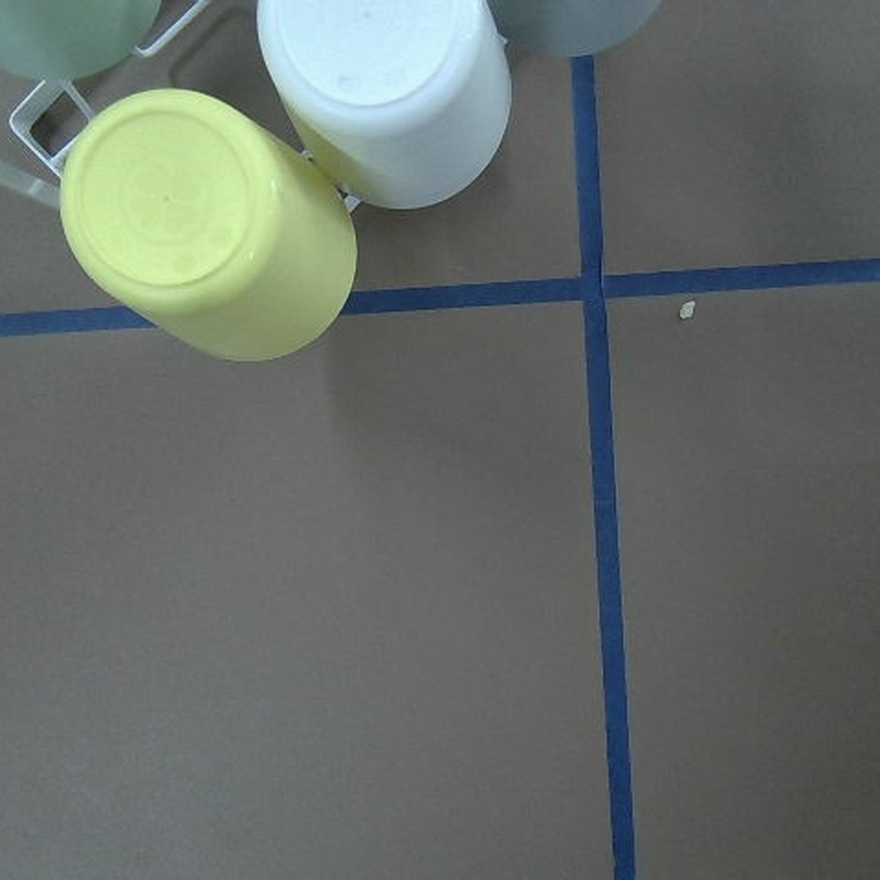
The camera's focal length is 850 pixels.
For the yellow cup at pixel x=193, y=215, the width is 58 millimetres.
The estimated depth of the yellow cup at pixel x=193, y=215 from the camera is 215 millimetres.
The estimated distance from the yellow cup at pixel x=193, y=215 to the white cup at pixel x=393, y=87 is 60 millimetres.
